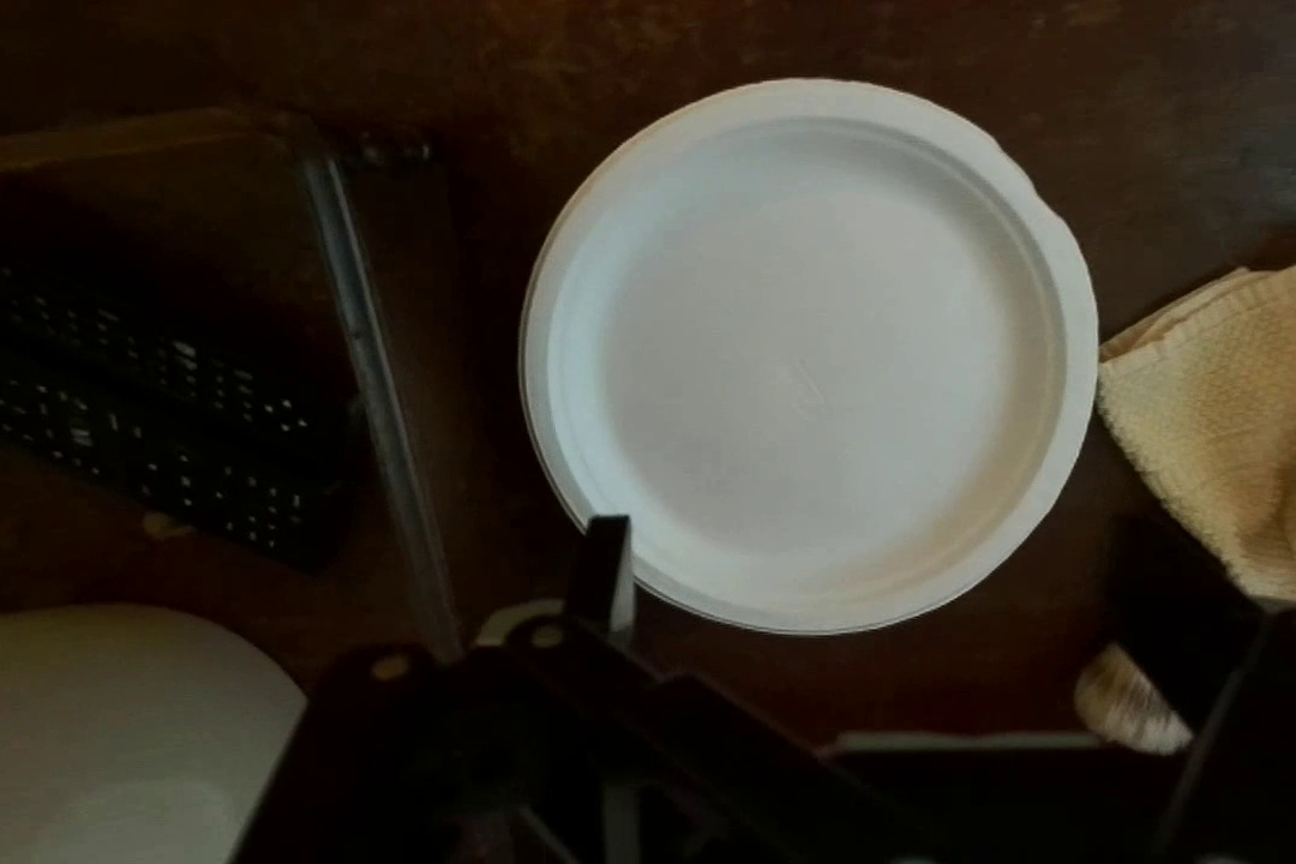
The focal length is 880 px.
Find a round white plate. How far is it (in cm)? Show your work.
Location: (811, 322)
Opposite edges: (522, 357), (1095, 357)
Span in pixels = 1095 - 522 = 573 px
Real span ≈ 25.3 cm
Depth = focal length × real span / span in pixels = 880 × 25.3 / 573 = 38.9 cm
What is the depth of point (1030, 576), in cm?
44.7
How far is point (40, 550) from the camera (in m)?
0.349
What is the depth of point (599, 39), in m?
0.377
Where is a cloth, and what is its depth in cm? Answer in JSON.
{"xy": [1281, 412], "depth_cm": 38.0}
